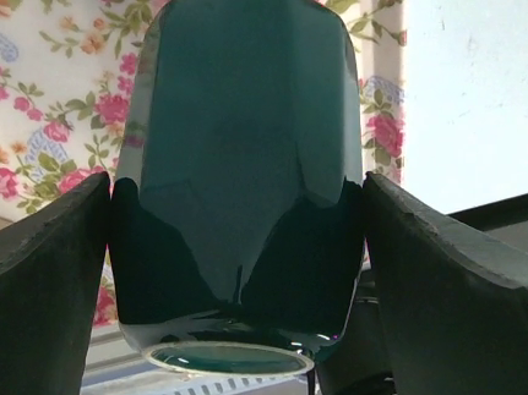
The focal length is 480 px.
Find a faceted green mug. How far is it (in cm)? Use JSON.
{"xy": [235, 241], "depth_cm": 11.3}
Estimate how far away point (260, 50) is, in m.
0.143
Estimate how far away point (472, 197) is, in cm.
30.9
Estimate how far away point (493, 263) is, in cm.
7.9
